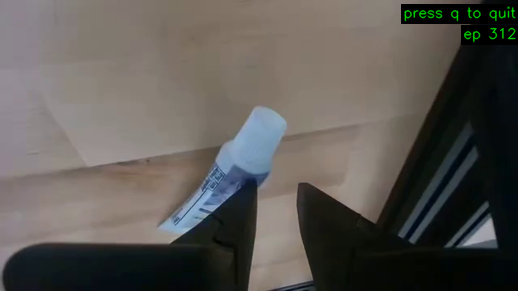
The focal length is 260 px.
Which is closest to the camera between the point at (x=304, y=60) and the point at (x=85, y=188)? the point at (x=304, y=60)
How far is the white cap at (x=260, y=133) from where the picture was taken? 11.1 cm
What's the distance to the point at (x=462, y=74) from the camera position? 11.8 cm
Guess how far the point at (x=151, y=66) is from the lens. 9.5 cm
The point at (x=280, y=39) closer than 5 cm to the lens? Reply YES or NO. NO
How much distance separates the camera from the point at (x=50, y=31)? 8.3 cm
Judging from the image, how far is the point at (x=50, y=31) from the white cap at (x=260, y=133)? 7.9 cm
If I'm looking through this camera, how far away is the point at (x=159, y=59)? 9.4 cm
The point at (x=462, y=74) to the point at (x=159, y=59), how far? 13.0 cm
